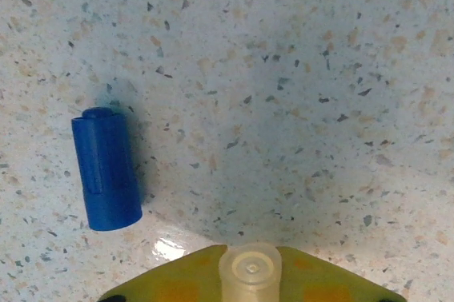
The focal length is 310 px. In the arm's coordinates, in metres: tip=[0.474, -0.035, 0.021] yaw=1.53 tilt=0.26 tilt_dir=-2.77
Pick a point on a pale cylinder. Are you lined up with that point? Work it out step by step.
Pale cylinder: pixel (251, 266)
Spot straight below the gripper: (250, 264)
Gap right in the picture ≈ 0.001 m
Gap up in the picture ≈ 0.006 m
Picture right, in the arm's axes = (cos(yaw), sin(yaw)) = (cos(1.53), sin(1.53)) = (0.041, 0.999)
Picture up, in the arm's axes = (-sin(yaw), cos(yaw)) = (-0.999, 0.041)
Move = gap right * picture right + gap up * picture up = 0.001 * (0.041, 0.999) + 0.006 * (-0.999, 0.041) = (-0.006, 0.001) m
New position = tip + move = (0.474, -0.035) + (-0.006, 0.001) = (0.468, -0.034) m
Length of the move = sqrt((-0.006)^2 + 0.001^2) = 0.006 m
Lined up (within 0.02 m)? 0.006 < 0.02, so yes
